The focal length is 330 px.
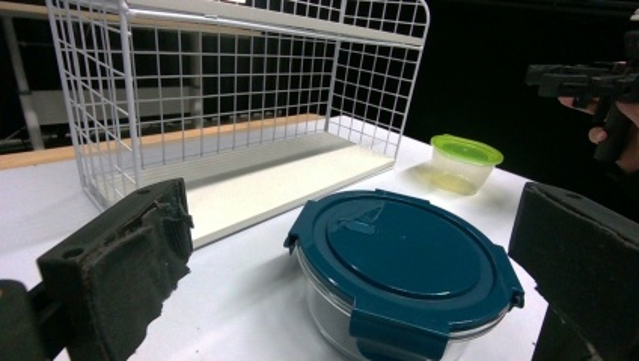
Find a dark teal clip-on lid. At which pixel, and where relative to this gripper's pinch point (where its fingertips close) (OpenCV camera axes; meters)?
(401,266), offset (0.042, 0.047, 0.092)

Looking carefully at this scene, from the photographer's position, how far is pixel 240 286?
0.261 metres

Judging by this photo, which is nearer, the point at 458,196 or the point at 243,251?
the point at 243,251

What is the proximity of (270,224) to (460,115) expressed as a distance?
3.813ft

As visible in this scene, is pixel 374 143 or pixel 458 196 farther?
pixel 374 143

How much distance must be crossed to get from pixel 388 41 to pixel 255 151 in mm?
233

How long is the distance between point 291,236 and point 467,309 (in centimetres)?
11.8

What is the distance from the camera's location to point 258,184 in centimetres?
39.4

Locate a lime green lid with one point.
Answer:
(466, 151)

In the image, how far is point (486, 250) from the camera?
0.775ft

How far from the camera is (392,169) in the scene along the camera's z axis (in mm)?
535

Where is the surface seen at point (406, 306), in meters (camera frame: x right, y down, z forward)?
(0.048, 0.069, 0.180)

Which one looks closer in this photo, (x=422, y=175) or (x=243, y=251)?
(x=243, y=251)

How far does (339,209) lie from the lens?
0.856 feet

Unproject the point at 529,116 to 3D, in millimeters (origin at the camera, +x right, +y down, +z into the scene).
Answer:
(725, -223, 1121)

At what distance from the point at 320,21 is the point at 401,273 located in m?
0.234

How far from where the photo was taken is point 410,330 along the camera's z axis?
0.548ft

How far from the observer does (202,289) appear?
25.2cm

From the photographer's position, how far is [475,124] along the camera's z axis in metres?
1.255

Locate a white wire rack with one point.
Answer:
(226, 97)
